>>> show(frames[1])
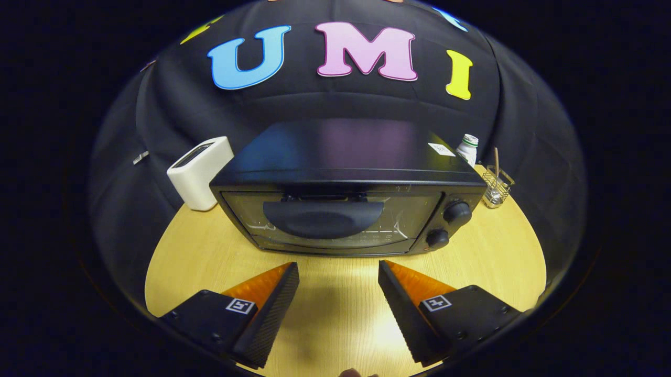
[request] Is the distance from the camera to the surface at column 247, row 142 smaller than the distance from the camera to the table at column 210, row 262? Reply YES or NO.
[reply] NO
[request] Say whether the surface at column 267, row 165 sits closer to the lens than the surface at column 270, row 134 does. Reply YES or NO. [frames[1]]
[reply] YES
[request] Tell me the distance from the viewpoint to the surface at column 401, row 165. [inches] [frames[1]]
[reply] I'd say 6.5 inches.
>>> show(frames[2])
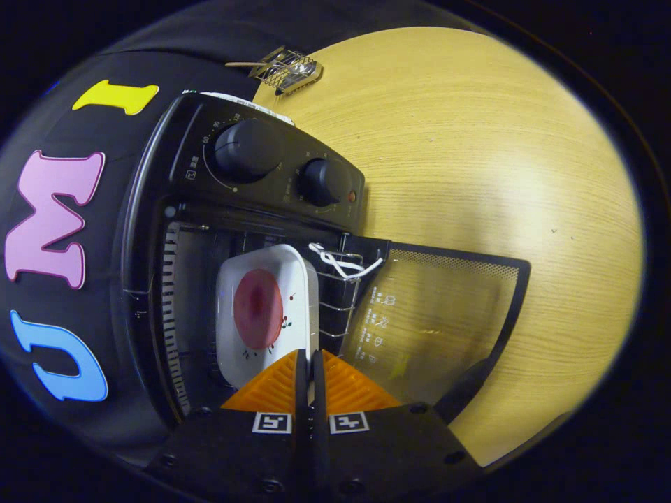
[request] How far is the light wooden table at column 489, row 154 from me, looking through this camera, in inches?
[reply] I'd say 6.0 inches.
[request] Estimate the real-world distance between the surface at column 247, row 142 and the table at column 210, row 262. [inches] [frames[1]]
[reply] My estimate is 20.7 inches.
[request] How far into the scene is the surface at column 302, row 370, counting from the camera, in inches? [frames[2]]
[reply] It's about 4.3 inches away.
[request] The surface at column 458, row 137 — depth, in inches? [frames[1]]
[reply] The surface at column 458, row 137 sits about 24.8 inches away.
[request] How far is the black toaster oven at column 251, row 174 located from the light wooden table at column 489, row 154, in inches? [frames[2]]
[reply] They're about 7.7 inches apart.
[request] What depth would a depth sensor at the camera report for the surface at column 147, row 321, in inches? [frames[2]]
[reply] Somewhere near 2.9 inches.
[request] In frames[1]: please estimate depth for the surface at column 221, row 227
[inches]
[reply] Roughly 13.0 inches.
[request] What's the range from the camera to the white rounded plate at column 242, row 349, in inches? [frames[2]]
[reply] 7.5 inches, roughly.
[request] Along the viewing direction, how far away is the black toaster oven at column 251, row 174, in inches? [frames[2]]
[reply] I'd say 3.9 inches.
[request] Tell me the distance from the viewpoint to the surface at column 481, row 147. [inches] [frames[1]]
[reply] I'd estimate 26.6 inches.
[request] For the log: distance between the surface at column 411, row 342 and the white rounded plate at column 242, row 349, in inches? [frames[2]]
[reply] About 6.2 inches.
